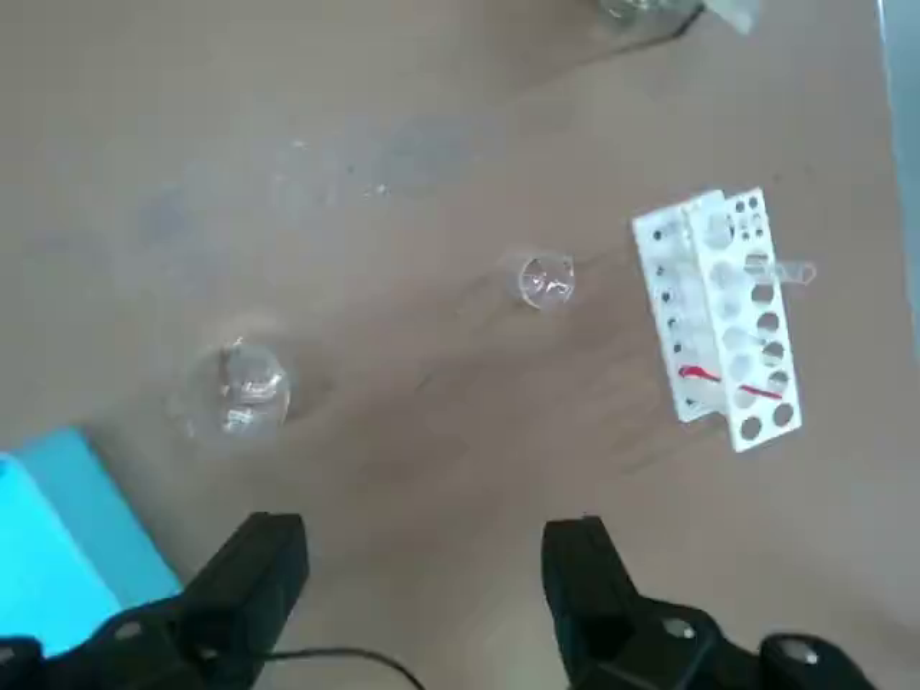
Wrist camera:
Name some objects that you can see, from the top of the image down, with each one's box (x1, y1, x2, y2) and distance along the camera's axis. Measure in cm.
white test tube rack: [632, 188, 802, 453]; 47.5 cm
clear glass container: [506, 252, 575, 310]; 53.0 cm
clear test tube: [745, 256, 816, 286]; 45.3 cm
clear glass container: [171, 338, 292, 443]; 48.7 cm
blue box: [0, 428, 181, 656]; 38.3 cm

